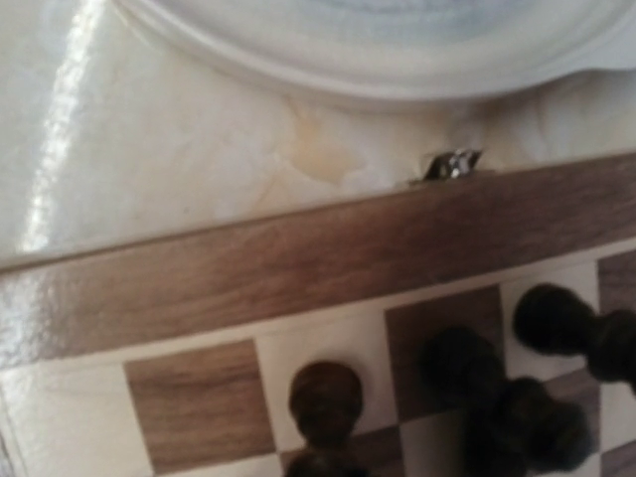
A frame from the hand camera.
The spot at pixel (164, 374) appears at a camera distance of 11.0 cm.
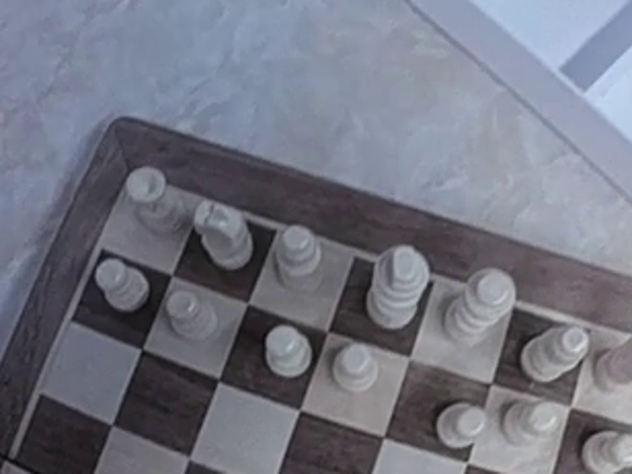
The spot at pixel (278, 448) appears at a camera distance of 24.5 cm.
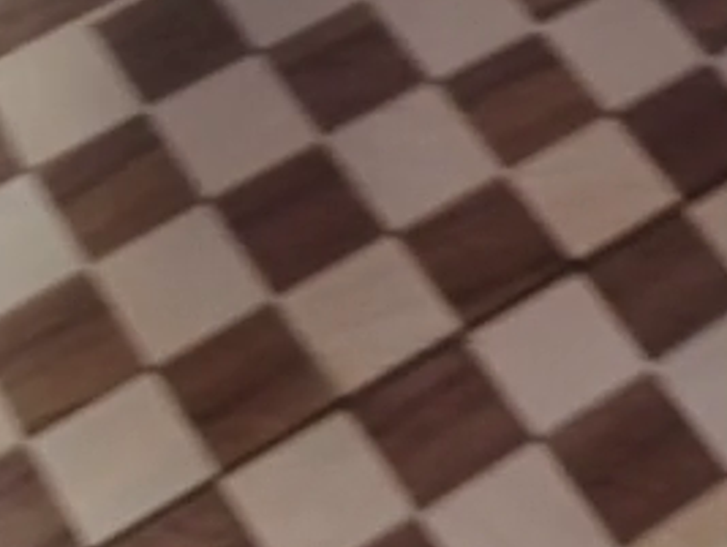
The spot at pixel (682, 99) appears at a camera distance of 32.9 cm.
